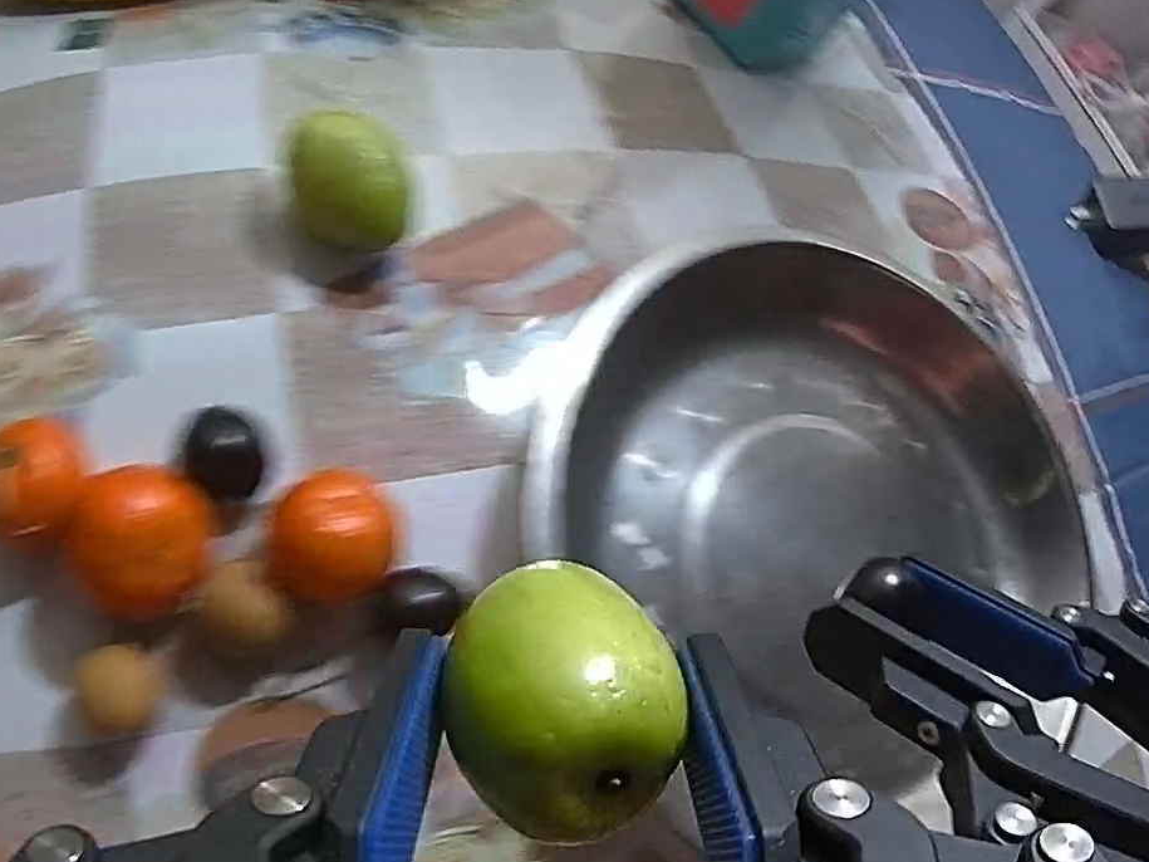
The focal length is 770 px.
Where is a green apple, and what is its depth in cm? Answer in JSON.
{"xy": [565, 703], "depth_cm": 9.7}
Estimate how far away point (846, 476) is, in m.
0.28
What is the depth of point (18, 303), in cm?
21.0
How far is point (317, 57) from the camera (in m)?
0.28
